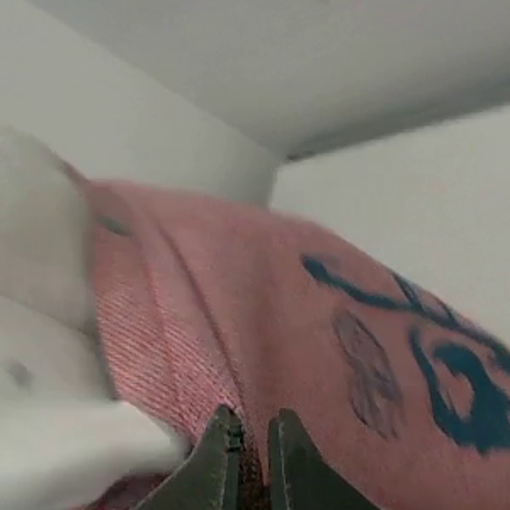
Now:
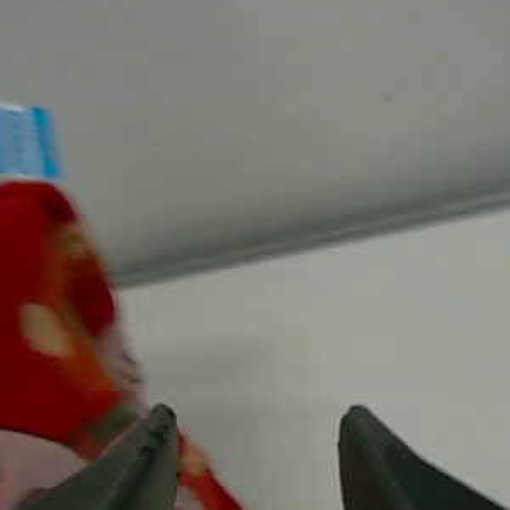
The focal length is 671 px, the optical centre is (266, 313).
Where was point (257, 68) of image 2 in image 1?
out of view
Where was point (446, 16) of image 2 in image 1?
out of view
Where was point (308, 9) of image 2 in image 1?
out of view
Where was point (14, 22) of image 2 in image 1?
out of view
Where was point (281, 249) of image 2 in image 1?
out of view
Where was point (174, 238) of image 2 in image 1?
[442, 84]
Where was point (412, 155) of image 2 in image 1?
out of view
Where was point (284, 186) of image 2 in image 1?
out of view
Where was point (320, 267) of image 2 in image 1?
out of view
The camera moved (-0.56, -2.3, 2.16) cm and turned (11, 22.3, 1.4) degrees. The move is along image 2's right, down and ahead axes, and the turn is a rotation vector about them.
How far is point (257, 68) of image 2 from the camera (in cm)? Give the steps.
Match in image 1: out of view, so can't triangulate
Depth ≈ 58.8 cm
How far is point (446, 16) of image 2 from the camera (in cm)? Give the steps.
Match in image 1: out of view, so can't triangulate
Depth ≈ 51.1 cm
